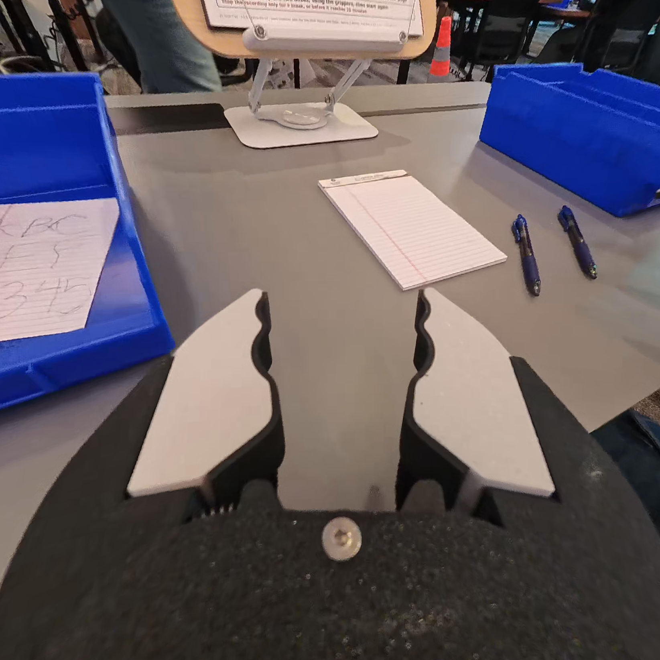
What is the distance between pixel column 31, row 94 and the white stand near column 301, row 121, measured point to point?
The distance is about 329 mm.

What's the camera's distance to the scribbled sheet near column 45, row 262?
About 287 mm from the camera.

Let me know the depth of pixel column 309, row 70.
Roughly 1969 mm.

